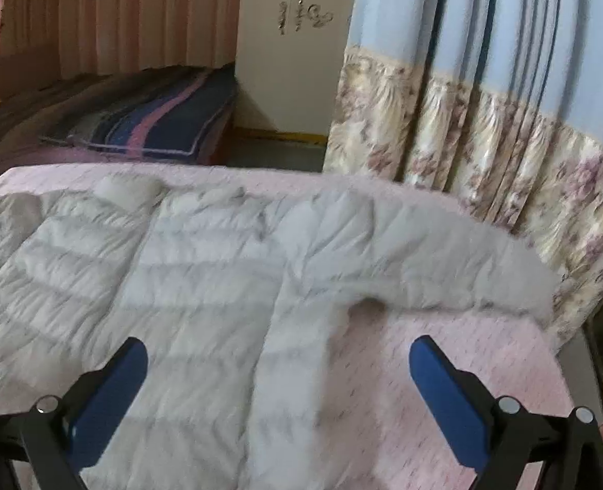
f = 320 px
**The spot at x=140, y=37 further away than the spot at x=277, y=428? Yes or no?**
Yes

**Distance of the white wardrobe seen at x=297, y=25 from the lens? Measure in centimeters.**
~199.2 centimetres

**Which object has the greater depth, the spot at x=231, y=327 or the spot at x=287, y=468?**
The spot at x=231, y=327

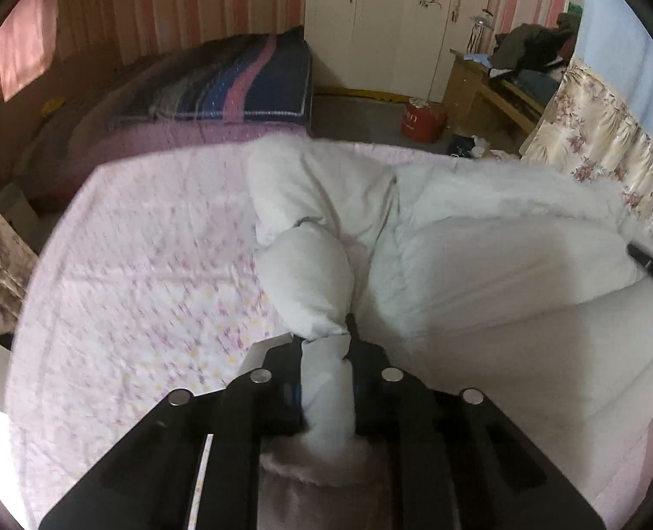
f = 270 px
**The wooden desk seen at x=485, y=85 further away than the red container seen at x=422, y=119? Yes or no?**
No

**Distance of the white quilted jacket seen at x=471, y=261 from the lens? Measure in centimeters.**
~14.4 centimetres

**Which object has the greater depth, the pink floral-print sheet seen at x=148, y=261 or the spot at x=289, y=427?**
The pink floral-print sheet seen at x=148, y=261

